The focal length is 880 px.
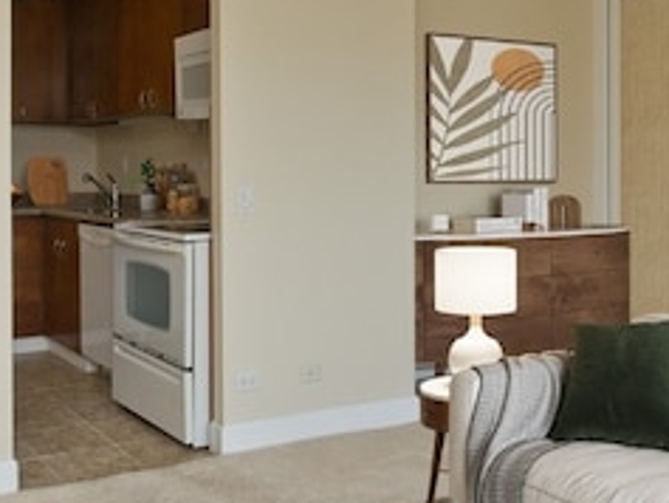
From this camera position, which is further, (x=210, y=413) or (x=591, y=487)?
(x=210, y=413)

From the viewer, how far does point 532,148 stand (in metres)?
5.61

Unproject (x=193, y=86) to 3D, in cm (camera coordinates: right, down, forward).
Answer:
(-73, -85, 438)

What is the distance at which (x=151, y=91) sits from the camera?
4.82 m

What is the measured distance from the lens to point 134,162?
5866 millimetres

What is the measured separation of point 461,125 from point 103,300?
7.55 feet

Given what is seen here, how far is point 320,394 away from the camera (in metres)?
4.12

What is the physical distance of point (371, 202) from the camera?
4.25 m

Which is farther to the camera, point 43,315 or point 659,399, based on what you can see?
point 43,315

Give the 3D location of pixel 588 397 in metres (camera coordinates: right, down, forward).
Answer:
(0.70, 0.40, 2.72)

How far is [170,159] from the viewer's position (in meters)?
5.45

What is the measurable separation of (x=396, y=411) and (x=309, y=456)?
2.35ft

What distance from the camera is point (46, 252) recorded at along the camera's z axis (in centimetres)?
549

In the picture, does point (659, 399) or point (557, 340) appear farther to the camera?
point (557, 340)

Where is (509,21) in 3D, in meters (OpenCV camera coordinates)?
(1.03, -1.41, 5.48)

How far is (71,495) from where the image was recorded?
3.19 meters

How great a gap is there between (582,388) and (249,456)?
61.1 inches

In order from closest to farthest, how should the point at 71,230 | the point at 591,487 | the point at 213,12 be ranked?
the point at 591,487 → the point at 213,12 → the point at 71,230

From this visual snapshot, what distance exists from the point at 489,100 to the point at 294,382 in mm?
2297

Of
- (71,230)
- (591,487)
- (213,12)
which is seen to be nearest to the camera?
(591,487)

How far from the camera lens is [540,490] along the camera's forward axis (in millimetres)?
2474

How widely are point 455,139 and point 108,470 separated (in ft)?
9.20

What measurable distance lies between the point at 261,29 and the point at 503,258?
1449mm
